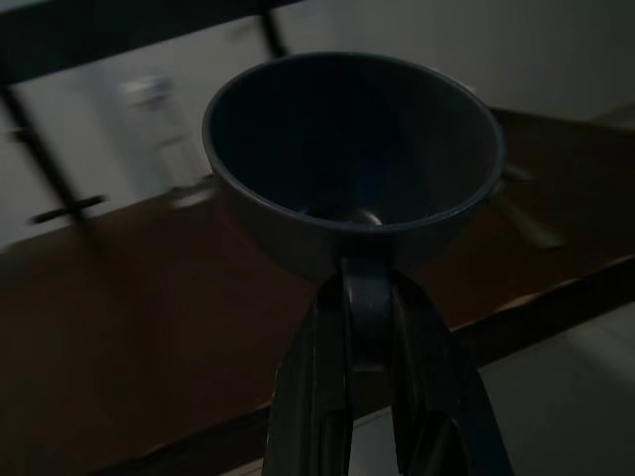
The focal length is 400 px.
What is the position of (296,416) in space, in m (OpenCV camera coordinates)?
(-0.004, 0.030, 0.066)

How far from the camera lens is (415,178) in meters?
0.156

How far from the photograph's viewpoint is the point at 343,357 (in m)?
0.074

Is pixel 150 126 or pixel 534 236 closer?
pixel 534 236

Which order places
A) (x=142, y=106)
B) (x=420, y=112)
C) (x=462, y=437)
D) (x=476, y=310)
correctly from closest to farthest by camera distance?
(x=462, y=437)
(x=420, y=112)
(x=476, y=310)
(x=142, y=106)

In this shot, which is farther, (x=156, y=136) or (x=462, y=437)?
(x=156, y=136)

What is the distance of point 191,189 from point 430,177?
25.59 inches

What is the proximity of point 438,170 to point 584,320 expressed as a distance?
237mm

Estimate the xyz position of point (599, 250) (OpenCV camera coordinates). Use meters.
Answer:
(0.216, 0.011, 0.312)

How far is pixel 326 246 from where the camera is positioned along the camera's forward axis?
10.0 centimetres

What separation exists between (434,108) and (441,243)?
57mm

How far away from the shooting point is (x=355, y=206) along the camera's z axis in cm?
17.6

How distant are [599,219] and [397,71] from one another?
298 millimetres

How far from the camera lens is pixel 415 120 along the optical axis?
0.484 ft

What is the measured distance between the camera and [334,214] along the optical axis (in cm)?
17.8

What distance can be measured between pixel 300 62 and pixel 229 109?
0.031 m

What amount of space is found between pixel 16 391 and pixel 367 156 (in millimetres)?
380

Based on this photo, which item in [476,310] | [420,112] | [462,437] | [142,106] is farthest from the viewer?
[142,106]

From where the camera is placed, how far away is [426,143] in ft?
0.486

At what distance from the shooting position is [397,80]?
0.468ft

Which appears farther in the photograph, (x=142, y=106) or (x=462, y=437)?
(x=142, y=106)

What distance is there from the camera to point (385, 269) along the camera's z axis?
9.9 centimetres

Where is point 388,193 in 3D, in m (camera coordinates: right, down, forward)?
(0.029, -0.018, 0.167)
